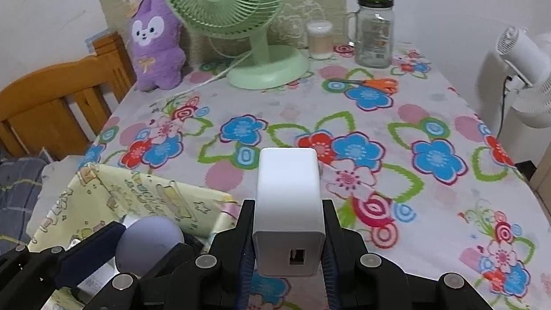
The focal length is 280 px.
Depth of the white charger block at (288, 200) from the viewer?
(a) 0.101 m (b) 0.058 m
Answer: a
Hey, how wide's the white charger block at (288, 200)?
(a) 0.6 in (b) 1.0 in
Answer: b
